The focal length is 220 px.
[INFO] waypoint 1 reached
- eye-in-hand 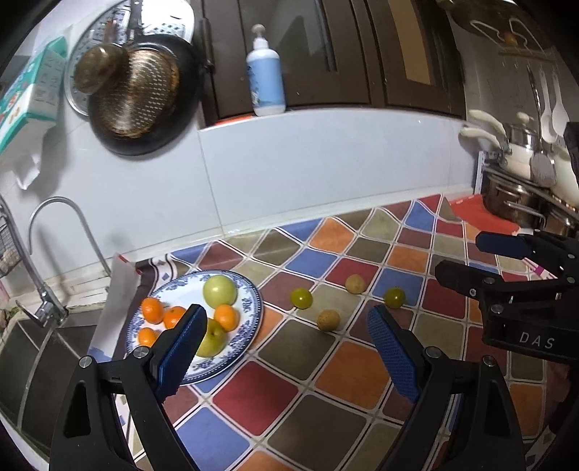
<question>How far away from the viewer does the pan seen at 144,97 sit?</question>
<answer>22.8 centimeters</answer>
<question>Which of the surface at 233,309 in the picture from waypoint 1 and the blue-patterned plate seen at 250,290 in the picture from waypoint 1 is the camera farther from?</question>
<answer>The blue-patterned plate seen at 250,290 in the picture from waypoint 1</answer>
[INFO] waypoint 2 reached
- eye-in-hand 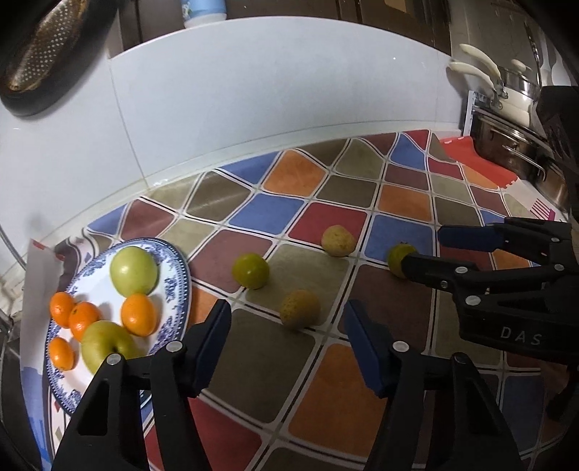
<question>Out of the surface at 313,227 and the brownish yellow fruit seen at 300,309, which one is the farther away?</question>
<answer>The surface at 313,227</answer>
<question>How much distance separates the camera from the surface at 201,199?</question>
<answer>26.8 centimeters</answer>
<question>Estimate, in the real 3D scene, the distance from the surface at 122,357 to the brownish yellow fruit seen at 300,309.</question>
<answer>10.7 centimeters</answer>
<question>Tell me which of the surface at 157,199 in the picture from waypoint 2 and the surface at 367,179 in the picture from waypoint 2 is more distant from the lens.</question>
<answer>The surface at 367,179 in the picture from waypoint 2</answer>
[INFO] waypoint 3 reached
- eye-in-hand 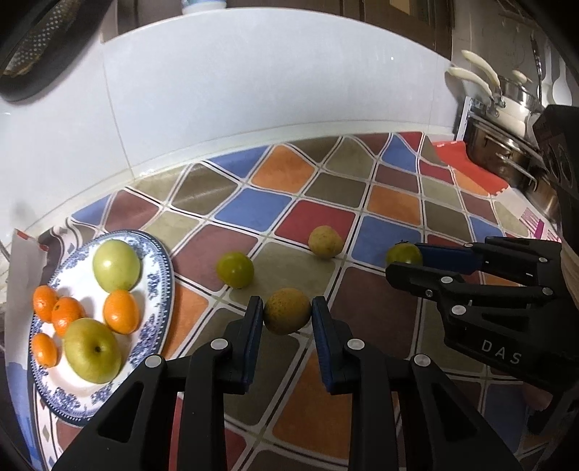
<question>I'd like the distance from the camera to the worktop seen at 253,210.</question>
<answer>24.1 centimeters</answer>
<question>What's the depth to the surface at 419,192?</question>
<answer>26.6 centimeters</answer>
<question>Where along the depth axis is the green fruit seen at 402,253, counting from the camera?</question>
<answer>14.3 centimeters</answer>
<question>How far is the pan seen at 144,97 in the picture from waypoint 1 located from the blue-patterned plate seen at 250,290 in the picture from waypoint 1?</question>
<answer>34.2 centimeters</answer>
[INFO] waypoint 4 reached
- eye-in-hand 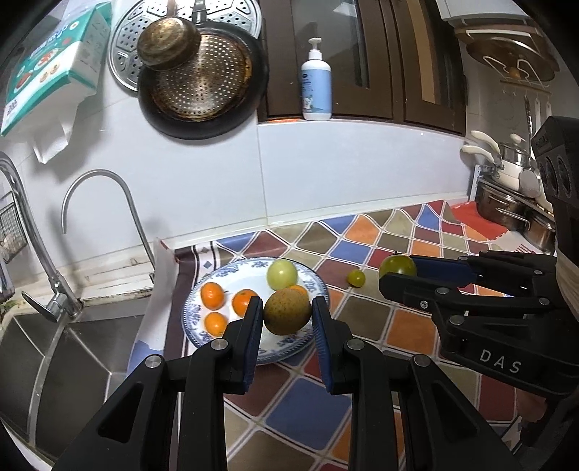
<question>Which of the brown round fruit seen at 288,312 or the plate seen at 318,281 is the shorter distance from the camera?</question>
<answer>The brown round fruit</answer>
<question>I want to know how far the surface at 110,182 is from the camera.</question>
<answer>31.3 centimeters</answer>
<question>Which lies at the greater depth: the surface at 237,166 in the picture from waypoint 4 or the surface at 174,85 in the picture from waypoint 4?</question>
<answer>The surface at 237,166 in the picture from waypoint 4</answer>
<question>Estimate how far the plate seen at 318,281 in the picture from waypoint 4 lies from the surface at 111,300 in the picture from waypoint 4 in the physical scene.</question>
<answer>41.8 centimeters</answer>
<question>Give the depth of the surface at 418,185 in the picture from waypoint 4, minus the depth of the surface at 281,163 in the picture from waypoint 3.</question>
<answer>23.6 centimeters</answer>
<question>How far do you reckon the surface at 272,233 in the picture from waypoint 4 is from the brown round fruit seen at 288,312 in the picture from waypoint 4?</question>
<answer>32.6 centimeters</answer>
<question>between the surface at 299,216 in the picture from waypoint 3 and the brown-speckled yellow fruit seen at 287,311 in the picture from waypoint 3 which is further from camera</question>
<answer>The surface at 299,216 in the picture from waypoint 3</answer>
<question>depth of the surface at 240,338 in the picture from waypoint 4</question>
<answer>8.7 centimeters</answer>
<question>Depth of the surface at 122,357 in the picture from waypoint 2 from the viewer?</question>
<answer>6.1 centimeters</answer>
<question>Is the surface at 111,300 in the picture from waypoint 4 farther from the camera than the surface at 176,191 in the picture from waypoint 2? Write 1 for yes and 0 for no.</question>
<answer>1</answer>
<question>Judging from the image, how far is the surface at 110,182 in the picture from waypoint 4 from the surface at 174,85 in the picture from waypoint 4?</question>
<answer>22.0 centimeters</answer>
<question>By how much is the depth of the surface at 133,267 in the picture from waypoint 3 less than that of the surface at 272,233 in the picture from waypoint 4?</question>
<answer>27.3 centimeters</answer>
